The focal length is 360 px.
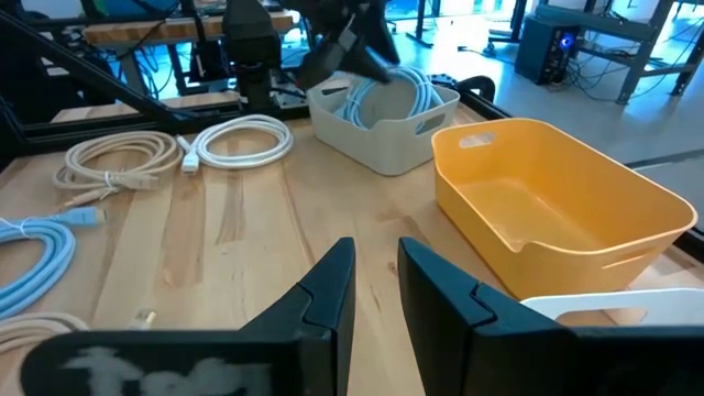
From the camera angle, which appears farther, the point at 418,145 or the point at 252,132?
the point at 252,132

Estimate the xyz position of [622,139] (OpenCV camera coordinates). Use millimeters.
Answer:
(1772, -366, 2302)

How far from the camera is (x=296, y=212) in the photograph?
1.328ft

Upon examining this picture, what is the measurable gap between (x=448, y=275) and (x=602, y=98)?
3.489 metres

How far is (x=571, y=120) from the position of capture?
99.84 inches

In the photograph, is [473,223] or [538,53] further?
[538,53]

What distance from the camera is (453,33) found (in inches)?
168.29

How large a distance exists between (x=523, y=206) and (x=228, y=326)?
329mm

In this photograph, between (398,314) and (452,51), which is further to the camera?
(452,51)

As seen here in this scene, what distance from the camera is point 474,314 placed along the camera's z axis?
0.209 ft

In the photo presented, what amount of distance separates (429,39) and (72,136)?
14.041ft

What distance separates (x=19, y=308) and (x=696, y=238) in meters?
0.607

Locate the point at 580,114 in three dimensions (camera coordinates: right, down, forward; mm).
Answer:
(1691, -590, 2601)

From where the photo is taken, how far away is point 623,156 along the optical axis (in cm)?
213.1

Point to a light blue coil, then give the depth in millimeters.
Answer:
[409,85], 516 millimeters

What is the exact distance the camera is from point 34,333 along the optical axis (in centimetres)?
27.9

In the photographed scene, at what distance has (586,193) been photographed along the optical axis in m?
0.355

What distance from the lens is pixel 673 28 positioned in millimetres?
3105
